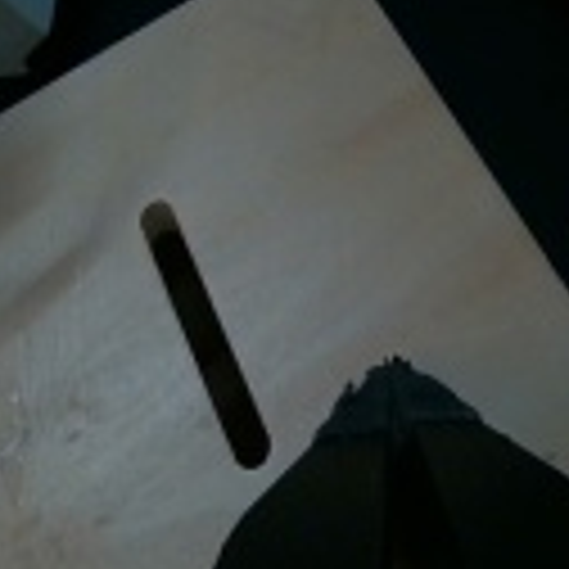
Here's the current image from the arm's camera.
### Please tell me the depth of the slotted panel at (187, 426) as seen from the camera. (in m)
That's 0.152 m.

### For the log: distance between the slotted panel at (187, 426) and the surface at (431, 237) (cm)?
Straight line: 6.3 cm.

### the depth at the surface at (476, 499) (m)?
I'd say 0.091 m.

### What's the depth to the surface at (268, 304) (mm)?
Somewhere near 161 mm.

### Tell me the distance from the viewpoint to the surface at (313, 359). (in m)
Close to 0.154 m.

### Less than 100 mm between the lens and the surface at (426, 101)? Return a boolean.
false

